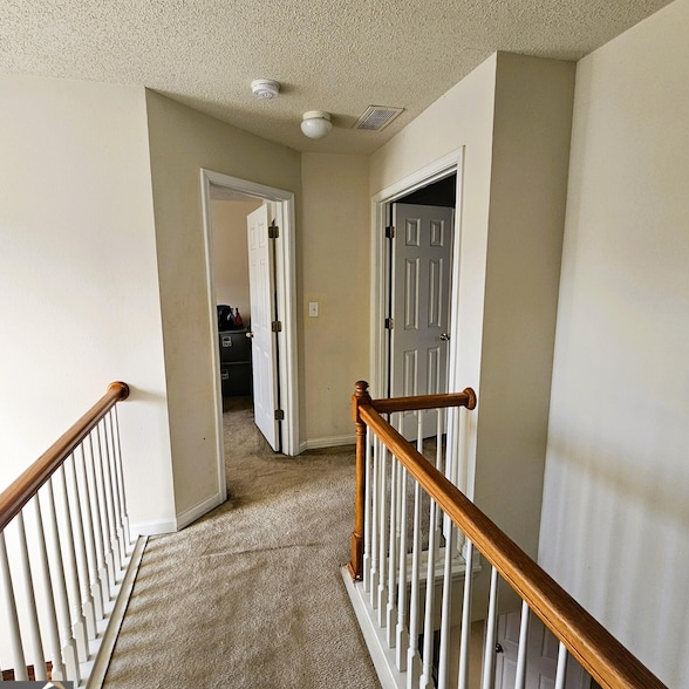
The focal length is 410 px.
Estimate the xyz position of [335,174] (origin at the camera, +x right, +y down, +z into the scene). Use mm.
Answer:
(-68, -1298, 3116)

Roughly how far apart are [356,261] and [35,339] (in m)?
2.13

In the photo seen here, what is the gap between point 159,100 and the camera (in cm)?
202

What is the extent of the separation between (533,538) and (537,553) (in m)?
0.10

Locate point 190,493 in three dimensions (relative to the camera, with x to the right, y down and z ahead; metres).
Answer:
(-0.89, 0.86, 2.35)

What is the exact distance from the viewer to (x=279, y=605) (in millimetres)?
1775

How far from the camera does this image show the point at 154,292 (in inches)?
81.8

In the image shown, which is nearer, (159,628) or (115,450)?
(159,628)

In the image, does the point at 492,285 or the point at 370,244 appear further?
the point at 370,244

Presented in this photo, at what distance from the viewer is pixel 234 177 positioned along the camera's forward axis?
2.47 meters

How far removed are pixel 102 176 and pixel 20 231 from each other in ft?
1.50

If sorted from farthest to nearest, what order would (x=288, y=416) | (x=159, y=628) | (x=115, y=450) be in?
(x=288, y=416)
(x=115, y=450)
(x=159, y=628)

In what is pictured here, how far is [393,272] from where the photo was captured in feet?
10.4

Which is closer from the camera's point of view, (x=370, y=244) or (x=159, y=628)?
(x=159, y=628)

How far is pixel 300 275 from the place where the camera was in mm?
3072

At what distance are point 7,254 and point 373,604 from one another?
2.27 meters

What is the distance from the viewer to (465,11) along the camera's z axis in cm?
146

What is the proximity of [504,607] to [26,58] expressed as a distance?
11.3ft

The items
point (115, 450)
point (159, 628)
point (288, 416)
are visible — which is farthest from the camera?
point (288, 416)

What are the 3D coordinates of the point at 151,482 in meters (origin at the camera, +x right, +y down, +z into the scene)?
(-1.04, 0.74, 2.20)

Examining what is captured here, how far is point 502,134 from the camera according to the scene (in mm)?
1791

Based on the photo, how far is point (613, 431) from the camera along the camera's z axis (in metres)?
1.76

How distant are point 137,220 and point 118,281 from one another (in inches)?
12.5
